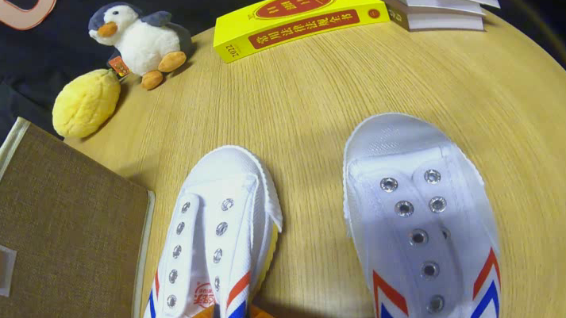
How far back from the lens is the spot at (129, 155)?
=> Approximately 33.3 centimetres.
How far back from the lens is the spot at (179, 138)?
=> Approximately 30.5 centimetres.
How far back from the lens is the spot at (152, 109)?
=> Approximately 38.6 centimetres.
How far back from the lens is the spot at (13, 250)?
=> Approximately 9.0 centimetres.
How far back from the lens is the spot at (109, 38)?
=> Approximately 35.7 centimetres.
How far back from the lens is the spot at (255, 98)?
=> Approximately 29.5 centimetres.
